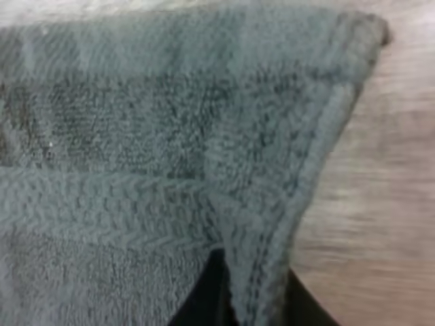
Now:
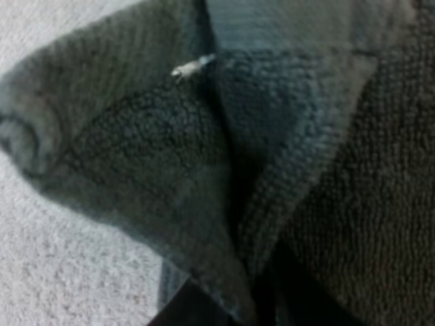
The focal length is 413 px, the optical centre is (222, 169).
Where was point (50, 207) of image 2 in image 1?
out of view
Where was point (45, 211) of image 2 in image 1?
out of view
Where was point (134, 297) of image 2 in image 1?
out of view
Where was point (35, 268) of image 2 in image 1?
out of view
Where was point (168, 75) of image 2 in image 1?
out of view
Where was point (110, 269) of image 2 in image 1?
out of view
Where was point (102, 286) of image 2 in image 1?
out of view
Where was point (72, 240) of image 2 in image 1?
out of view
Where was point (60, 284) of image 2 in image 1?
out of view
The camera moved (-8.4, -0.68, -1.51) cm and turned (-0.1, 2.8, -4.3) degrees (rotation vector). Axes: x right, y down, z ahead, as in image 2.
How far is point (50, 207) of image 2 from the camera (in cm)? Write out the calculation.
Match in image 1: out of view, so can't triangulate
Depth ≈ 19.0 cm
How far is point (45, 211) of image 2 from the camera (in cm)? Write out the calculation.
Match in image 1: out of view, so can't triangulate
Depth ≈ 19.2 cm
